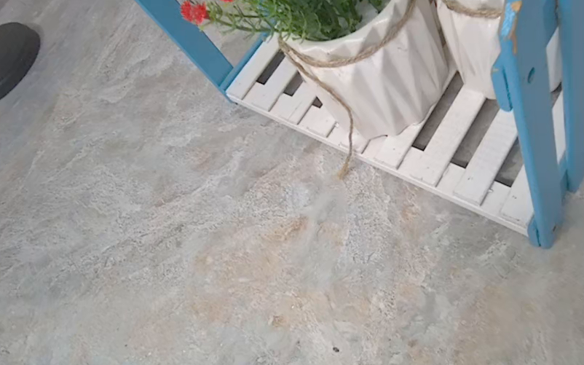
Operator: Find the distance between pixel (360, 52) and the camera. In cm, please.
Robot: It's 27.1 cm away.
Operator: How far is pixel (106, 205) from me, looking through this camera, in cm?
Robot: It's about 47.9 cm away.
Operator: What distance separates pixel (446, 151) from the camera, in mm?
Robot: I'd say 299 mm.
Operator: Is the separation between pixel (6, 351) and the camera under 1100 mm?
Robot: Yes
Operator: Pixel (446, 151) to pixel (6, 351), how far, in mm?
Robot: Straight line: 371 mm.
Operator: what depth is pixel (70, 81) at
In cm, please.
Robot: 61.0 cm, roughly.
